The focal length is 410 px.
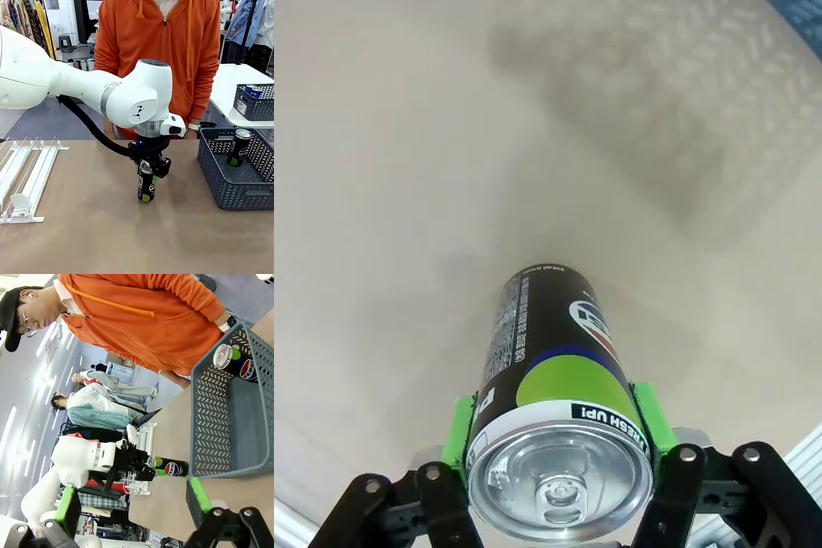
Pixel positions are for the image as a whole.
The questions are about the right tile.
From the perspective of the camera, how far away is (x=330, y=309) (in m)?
0.24

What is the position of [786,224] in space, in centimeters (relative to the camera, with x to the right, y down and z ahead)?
(14.8, -3.2, 22.7)

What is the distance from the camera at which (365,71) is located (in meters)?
0.20

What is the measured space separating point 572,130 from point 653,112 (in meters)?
0.05

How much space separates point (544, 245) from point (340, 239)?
0.12 metres

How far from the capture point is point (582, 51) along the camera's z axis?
0.20 meters

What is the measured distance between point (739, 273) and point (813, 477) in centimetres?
47.9

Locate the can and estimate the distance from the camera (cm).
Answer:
[556,428], 9.9 cm

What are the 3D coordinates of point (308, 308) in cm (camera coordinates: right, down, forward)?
(-16.0, 2.2, 24.5)

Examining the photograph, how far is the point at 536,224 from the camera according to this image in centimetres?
22.8

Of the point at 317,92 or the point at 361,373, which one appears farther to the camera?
the point at 361,373

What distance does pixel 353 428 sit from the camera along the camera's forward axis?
27.7 centimetres

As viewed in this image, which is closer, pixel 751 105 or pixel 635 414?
pixel 635 414

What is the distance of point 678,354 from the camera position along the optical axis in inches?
10.03

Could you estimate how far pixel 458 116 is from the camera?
0.21 m

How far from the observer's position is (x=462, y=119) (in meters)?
0.21

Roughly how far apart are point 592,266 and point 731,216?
88 mm

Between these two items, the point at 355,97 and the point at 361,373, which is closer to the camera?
the point at 355,97
